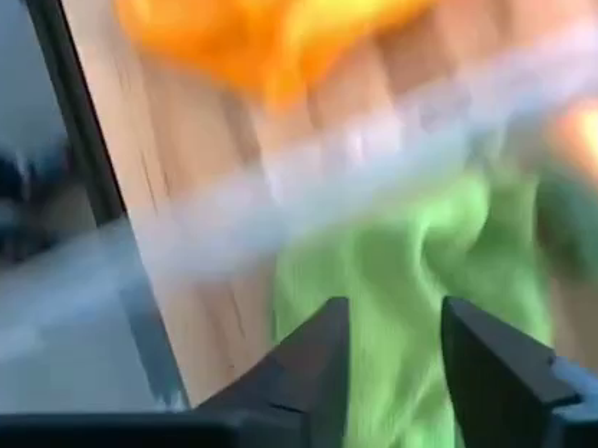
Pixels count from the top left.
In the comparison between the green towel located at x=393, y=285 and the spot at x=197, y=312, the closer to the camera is the green towel located at x=393, y=285.
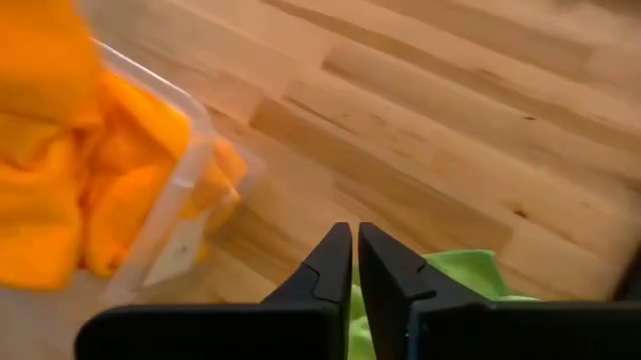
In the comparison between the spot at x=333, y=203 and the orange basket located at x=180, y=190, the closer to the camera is the orange basket located at x=180, y=190.
